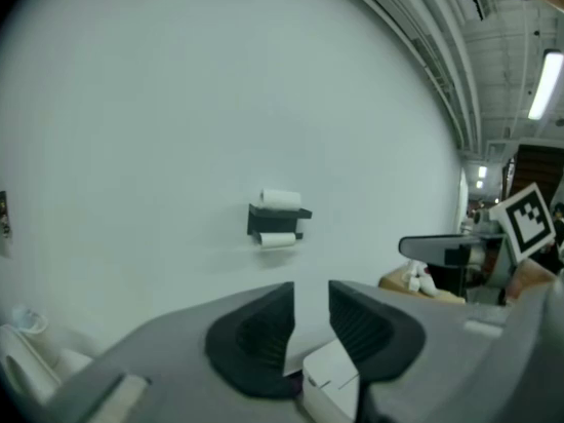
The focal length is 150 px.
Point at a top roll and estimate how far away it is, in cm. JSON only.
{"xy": [279, 198], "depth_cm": 38.4}
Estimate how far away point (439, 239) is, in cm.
14.5
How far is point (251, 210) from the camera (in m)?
0.401
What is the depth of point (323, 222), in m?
0.589
